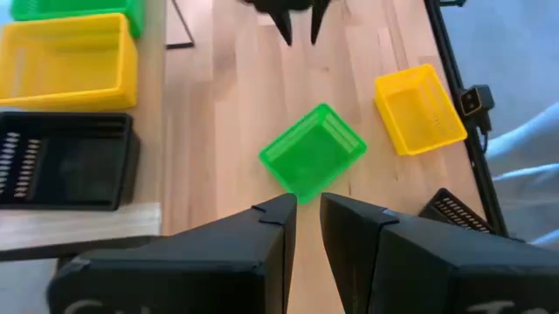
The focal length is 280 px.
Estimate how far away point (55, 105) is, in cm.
34.8
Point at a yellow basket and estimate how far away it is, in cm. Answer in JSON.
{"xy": [424, 125], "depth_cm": 55.5}
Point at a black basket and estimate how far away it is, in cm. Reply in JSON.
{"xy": [71, 152], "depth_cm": 36.5}
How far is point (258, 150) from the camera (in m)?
0.534
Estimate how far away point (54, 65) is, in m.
0.394
